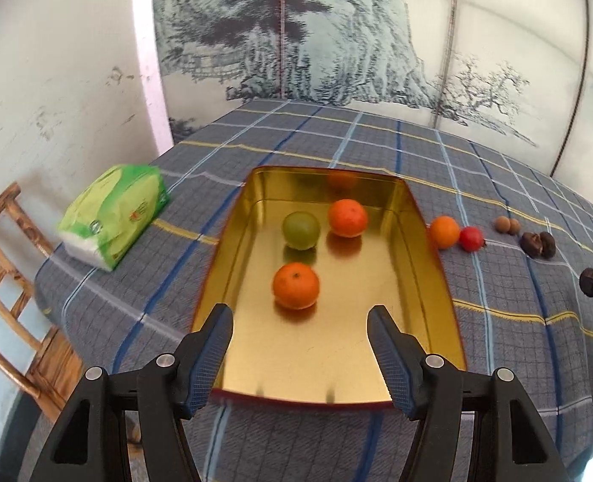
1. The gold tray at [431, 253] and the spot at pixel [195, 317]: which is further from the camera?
The gold tray at [431, 253] is the farther one.
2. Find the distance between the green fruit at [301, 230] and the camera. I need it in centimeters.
It's roughly 24.4 cm from the lens.
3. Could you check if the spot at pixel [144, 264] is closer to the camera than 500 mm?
yep
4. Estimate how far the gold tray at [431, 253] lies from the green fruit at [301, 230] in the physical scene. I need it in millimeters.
Just about 120 mm.
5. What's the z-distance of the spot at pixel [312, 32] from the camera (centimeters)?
I'd estimate 58.4 cm.
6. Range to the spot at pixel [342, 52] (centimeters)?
The depth is 61.3 cm.
